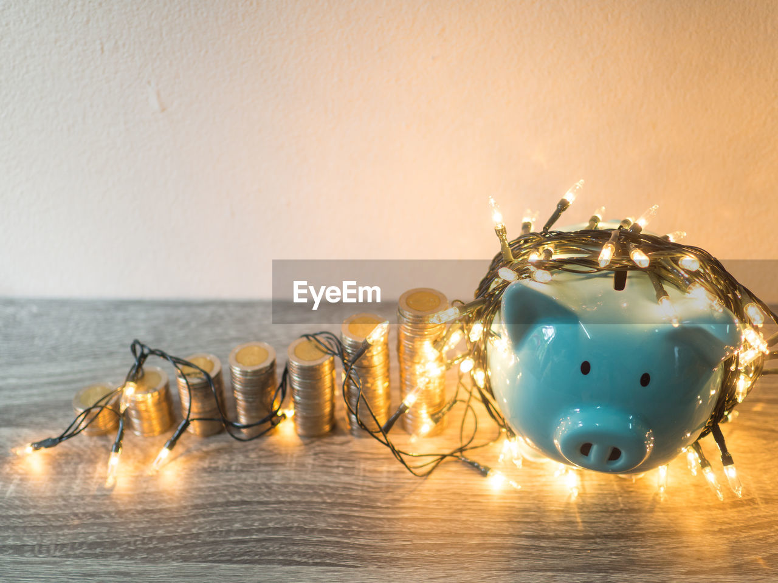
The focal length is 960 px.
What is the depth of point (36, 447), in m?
0.56
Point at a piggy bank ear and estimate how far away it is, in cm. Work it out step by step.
Location: (530, 310)
Edges: (501, 310), (575, 313)
Size in pixels = √((575 - 501)² + (313 - 310)²) = 74 px
Physical size ≈ 3.4 cm
Depth = focal length × physical size / size in pixels = 960 × 3.4 / 74 = 44.1 cm
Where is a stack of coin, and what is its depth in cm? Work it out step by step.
Location: (422, 359)
Edges: (419, 288), (423, 433)
Size in pixels = √((423 - 419)² + (433 - 288)²) = 145 px
Physical size ≈ 8.3 cm
Depth = focal length × physical size / size in pixels = 960 × 8.3 / 145 = 55.0 cm
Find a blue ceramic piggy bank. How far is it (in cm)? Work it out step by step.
Location: (607, 369)
Edges: (488, 355), (721, 381)
Size in pixels = √((721 - 488)² + (381 - 355)²) = 234 px
Physical size ≈ 10.8 cm
Depth = focal length × physical size / size in pixels = 960 × 10.8 / 234 = 44.3 cm
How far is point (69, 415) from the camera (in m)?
0.60
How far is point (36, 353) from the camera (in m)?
0.67
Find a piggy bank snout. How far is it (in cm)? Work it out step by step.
Location: (603, 440)
Edges: (555, 433), (651, 446)
Size in pixels = √((651 - 555)² + (446 - 433)²) = 97 px
Physical size ≈ 4.5 cm
Depth = focal length × physical size / size in pixels = 960 × 4.5 / 97 = 44.5 cm
